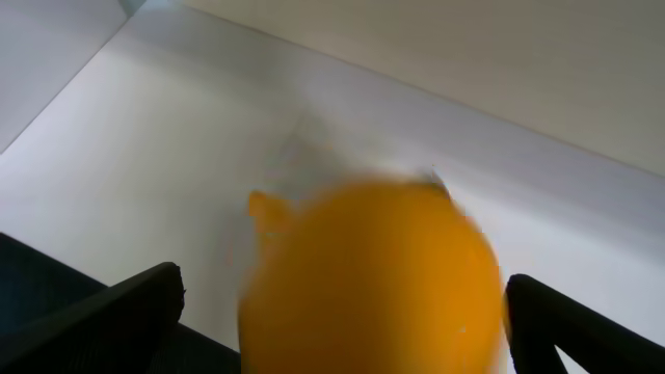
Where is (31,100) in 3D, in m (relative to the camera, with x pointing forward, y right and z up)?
(0.214, -0.188, 0.056)

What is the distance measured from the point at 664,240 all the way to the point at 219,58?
29.9 cm

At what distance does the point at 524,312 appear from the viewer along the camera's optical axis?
8.7 cm

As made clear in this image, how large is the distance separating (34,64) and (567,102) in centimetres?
32.2

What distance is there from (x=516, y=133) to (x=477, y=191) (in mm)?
53

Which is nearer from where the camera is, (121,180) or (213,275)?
(213,275)

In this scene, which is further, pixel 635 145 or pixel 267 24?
pixel 267 24

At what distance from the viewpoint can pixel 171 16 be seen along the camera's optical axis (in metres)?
0.257

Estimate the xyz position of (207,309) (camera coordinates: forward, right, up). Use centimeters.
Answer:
(17.2, -6.1, -6.2)

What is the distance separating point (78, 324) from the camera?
65 millimetres

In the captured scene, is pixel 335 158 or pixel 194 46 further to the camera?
pixel 194 46

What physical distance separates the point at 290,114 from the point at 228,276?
108mm

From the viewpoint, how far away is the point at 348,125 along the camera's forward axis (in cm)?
21.9

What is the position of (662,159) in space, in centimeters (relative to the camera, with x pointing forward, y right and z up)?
(19.7, 19.8, 1.7)

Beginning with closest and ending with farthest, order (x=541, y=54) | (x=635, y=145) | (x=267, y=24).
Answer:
1. (x=541, y=54)
2. (x=635, y=145)
3. (x=267, y=24)

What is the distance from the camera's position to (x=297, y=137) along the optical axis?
8.47 inches

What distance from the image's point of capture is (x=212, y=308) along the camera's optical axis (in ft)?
0.567

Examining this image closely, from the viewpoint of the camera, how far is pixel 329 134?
216 mm

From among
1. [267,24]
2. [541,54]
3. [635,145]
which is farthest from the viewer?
[267,24]

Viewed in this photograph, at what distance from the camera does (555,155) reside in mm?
212

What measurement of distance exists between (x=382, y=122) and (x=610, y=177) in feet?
0.472

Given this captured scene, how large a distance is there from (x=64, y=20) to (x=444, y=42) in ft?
0.774

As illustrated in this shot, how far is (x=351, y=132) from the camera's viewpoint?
217 mm
